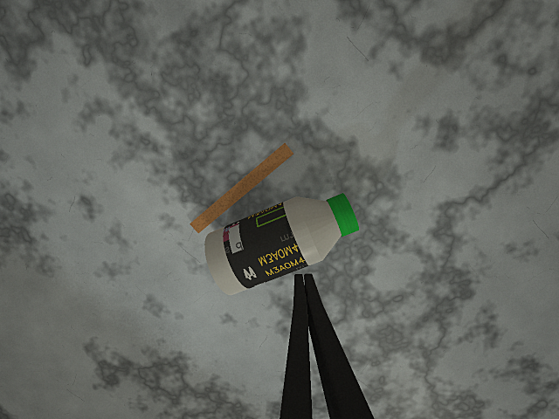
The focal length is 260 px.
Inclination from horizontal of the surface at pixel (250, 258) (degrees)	9
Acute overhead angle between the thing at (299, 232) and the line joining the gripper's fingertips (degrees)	22
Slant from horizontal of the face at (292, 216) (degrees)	47
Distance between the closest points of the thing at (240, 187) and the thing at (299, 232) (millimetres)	11
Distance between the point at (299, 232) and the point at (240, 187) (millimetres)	69
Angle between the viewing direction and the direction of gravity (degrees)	14
